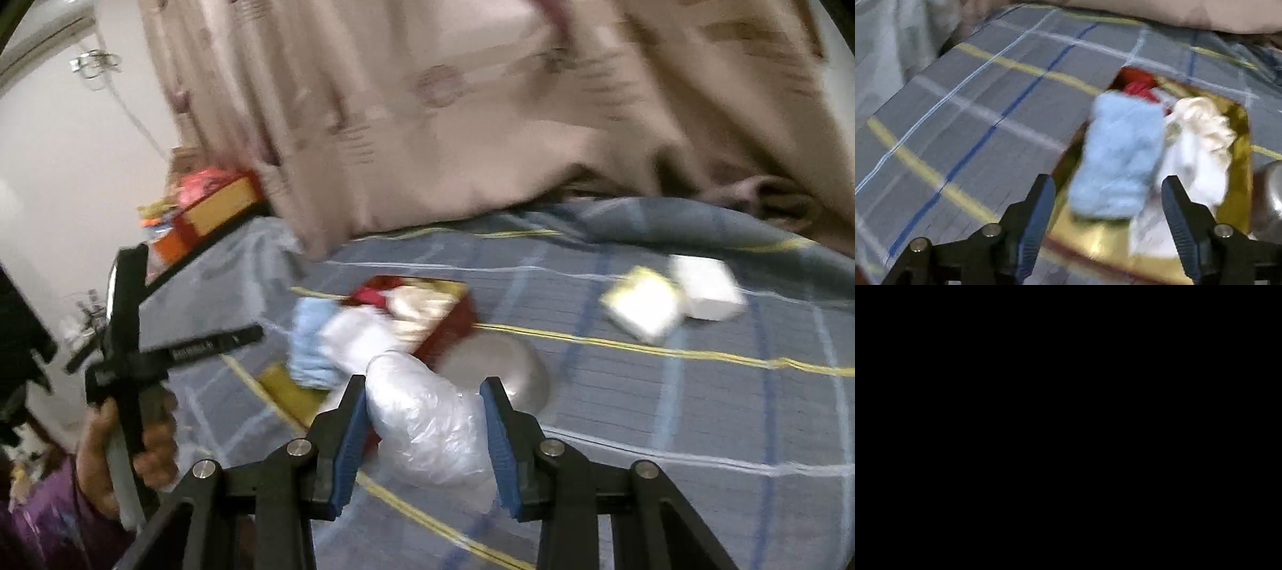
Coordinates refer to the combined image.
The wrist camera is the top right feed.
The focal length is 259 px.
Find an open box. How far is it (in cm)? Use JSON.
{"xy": [1240, 157], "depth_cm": 26.6}
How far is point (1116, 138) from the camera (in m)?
0.206
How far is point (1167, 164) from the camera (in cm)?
20.7
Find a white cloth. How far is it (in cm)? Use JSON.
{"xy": [1192, 169], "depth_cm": 19.6}
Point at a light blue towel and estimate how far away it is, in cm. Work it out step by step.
Position in the image: (1120, 157)
Edge pixels: (1102, 219), (1137, 96)
Span in pixels = sqrt((1137 - 1102)**2 + (219 - 96)**2) = 128 px
Actual span ~ 11.2 cm
Depth = focal length * actual span / span in pixels = 259 * 11.2 / 128 = 22.7 cm
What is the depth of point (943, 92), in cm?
33.3
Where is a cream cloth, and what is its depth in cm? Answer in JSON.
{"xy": [1204, 123], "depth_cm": 27.3}
